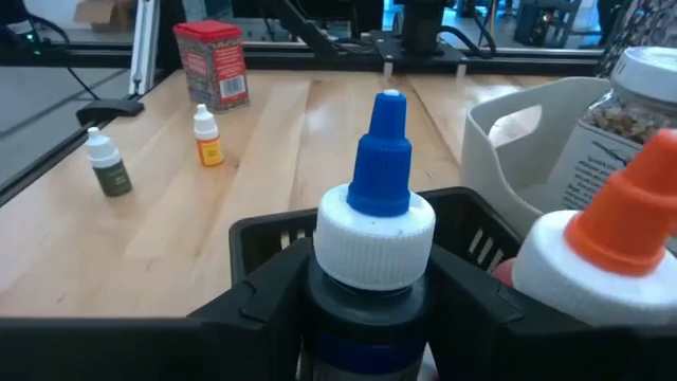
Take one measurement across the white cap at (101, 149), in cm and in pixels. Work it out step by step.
Actual size ≈ 2.6 cm
Opposite edges: (90, 127), (109, 165)
Apparent size = √((109 - 90)² + (165 - 127)²) = 42 px
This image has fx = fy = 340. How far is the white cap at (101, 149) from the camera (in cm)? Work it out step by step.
Depth = focal length × actual size / apparent size = 340 × 2.6 / 42 = 21.0 cm
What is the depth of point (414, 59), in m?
0.48
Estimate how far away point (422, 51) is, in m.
0.50
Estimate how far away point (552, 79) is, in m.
0.49
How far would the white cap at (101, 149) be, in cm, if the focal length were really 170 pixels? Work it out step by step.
Depth = focal length × actual size / apparent size = 170 × 2.6 / 42 = 10.5 cm
